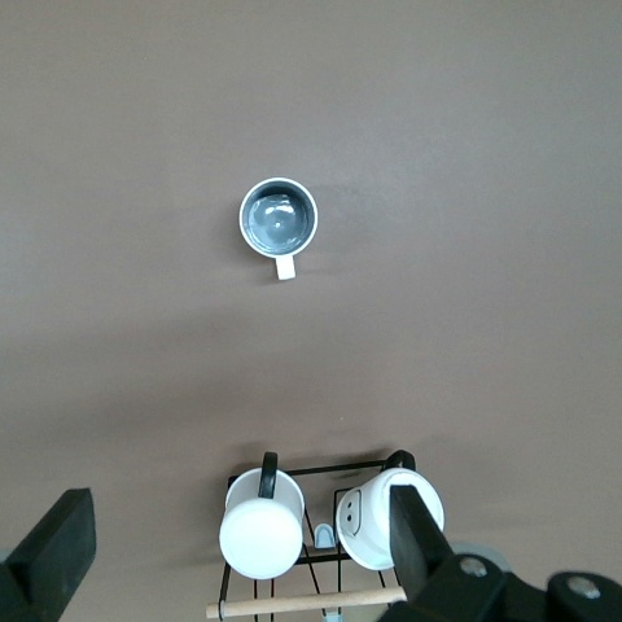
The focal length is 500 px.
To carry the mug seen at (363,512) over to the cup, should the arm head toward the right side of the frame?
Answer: No.
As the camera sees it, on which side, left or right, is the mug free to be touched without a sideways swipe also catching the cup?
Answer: Right.
